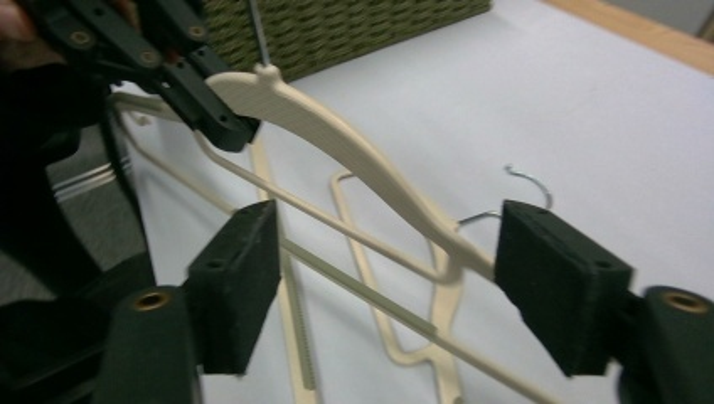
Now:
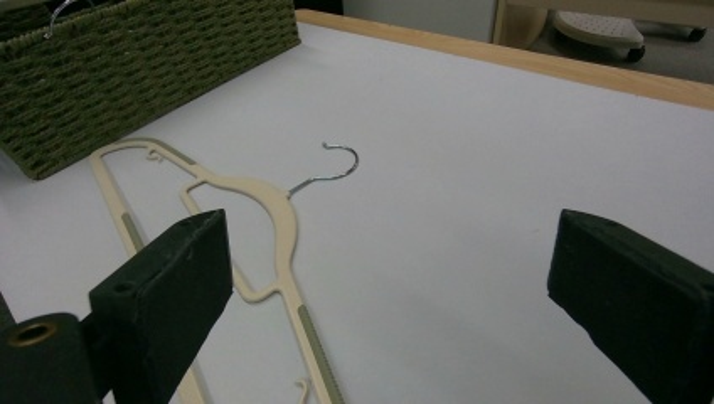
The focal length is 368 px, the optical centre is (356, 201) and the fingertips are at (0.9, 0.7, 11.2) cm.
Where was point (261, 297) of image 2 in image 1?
[410, 362]
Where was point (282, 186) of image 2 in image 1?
[449, 210]
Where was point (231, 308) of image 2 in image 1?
[372, 361]
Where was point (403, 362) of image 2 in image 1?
out of view
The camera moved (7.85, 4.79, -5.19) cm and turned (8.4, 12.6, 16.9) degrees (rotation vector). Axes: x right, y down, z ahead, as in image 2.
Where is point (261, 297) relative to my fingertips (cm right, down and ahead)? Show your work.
Match in image 1: (410, 362)
Lens distortion: small
With the camera's turn undone = (410, 362) rotated by (-8.4, -12.6, -16.9) degrees = (386, 413)
Parallax in x = 386 − 261 = 125 px
Pixels from centre = 386 − 356 = 30 px
Depth = (focal length × move right − pixels from centre × move ahead) ÷ parallax = (368 × 7.85 − 30 × (-5.19)) ÷ 125 = (2888.8 − (-155.7)) ÷ 125 = 3044.5 ÷ 125 = 24.4 cm
Right of the camera = (x − centre x) × depth ÷ focal length = (261 − 356) × 24.4 ÷ 368 = -6.3 cm
Down from the camera = (y − centre y) × depth ÷ focal length = (297 − 201) × 24.4 ÷ 368 = 6.4 cm
Offset = (right, down, depth) − fingertips = (-6.3, 6.4, 24.4) − (0.9, 0.7, 11.2) = (-7.2, 5.7, 13.2) cm
If I closed now, would that point be between the fingertips? no
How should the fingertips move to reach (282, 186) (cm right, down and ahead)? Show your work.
Match in image 1: (449, 210)
Lens distortion: small
With the camera's turn undone = (449, 210) rotated by (-8.4, -12.6, -16.9) degrees = (374, 248)
Parallax in x = 374 − 282 = 92 px
Pixels from centre = 374 − 356 = 18 px
Depth = (focal length × move right − pixels from centre × move ahead) ÷ parallax = (368 × 7.85 − 18 × (-5.19)) ÷ 92 = (2888.8 − (-93.42)) ÷ 92 = 2982.22 ÷ 92 = 32.4 cm
Right of the camera = (x − centre x) × depth ÷ focal length = (282 − 356) × 32.4 ÷ 368 = -6.5 cm
Down from the camera = (y − centre y) × depth ÷ focal length = (186 − 201) × 32.4 ÷ 368 = -1.3 cm
Offset = (right, down, depth) − fingertips = (-6.5, -1.3, 32.4) − (0.9, 0.7, 11.2) = (-7.4, -2.0, 21.2) cm
If I closed now, would that point be between the fingertips? no
